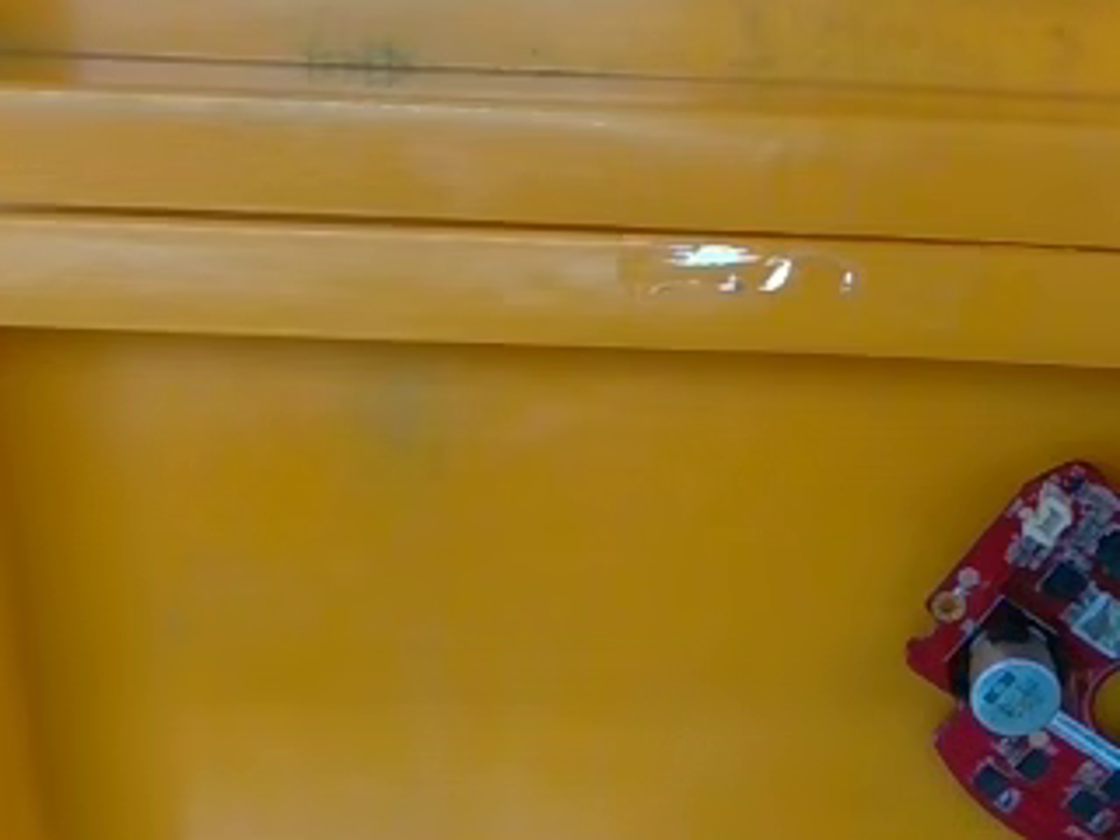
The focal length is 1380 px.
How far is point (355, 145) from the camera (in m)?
0.176
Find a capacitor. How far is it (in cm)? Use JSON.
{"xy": [1009, 684], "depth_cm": 24.2}
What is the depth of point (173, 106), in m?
0.175
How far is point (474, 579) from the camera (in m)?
0.262
